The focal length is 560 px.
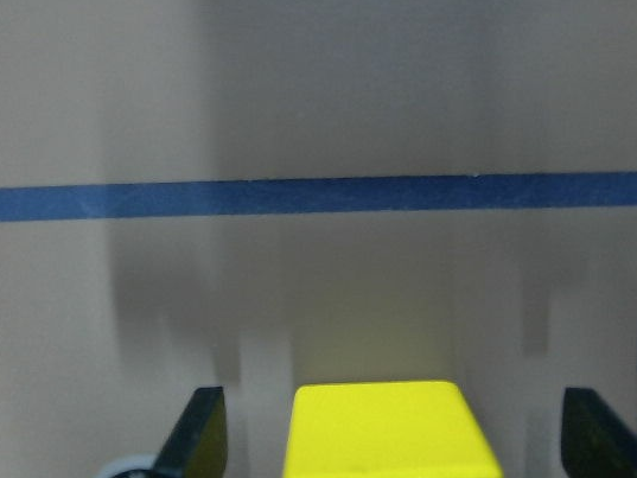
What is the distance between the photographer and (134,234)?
171mm

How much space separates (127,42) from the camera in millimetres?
160

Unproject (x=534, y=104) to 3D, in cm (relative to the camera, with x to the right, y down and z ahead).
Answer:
(6.4, -4.0, 16.0)

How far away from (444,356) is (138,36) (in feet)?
0.438

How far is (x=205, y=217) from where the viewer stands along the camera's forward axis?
0.169 m

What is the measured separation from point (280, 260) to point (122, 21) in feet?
0.271

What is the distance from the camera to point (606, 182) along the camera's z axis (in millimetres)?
164

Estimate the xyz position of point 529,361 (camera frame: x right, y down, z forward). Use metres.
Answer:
(0.067, 0.039, 0.175)

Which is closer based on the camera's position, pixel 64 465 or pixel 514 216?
pixel 514 216

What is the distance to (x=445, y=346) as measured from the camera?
17.5 centimetres

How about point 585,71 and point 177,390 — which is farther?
point 177,390

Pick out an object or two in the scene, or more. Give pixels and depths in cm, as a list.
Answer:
- yellow block (393, 448): 13.7 cm

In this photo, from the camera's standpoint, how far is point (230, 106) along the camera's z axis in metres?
0.163

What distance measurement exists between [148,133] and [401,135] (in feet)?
0.244

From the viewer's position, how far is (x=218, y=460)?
13.4cm

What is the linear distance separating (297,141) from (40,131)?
75 mm

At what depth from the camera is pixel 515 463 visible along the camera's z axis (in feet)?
0.602
